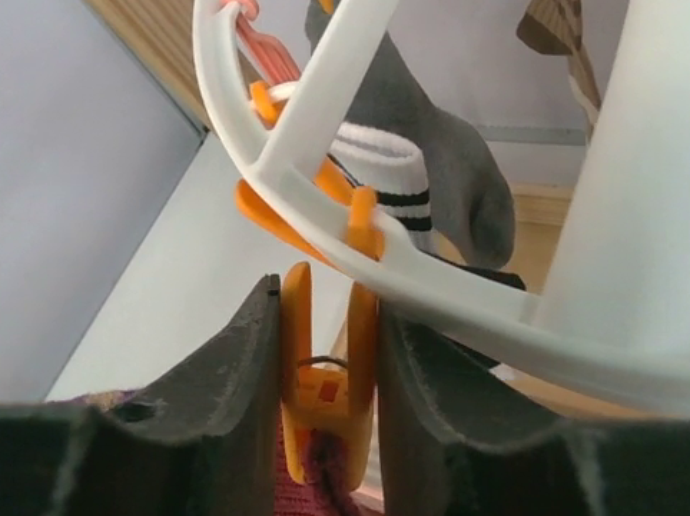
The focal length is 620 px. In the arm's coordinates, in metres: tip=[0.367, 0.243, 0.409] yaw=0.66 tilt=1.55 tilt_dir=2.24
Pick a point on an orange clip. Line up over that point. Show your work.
Orange clip: pixel (327, 398)
Where the gripper would land: (332, 290)
Error right in the image ≈ 0.003 m
Error up in the image ≈ -0.030 m
Image right, in the arm's axes = (cos(yaw), sin(yaw)) = (cos(0.66), sin(0.66)) = (0.790, 0.613)
Image up, in the arm's axes = (-sin(yaw), cos(yaw)) = (-0.613, 0.790)
Move = error right × image right + error up × image up = 0.003 × (0.790, 0.613) + (-0.030) × (-0.613, 0.790) = (0.021, -0.022) m
New position = tip + move = (0.367, 0.243) + (0.021, -0.022) = (0.388, 0.221) m
Length of the move = √(0.021² + (-0.022)²) = 0.030 m
Already lined up (within 0.02 m)? 0.030 ≥ 0.02, so no
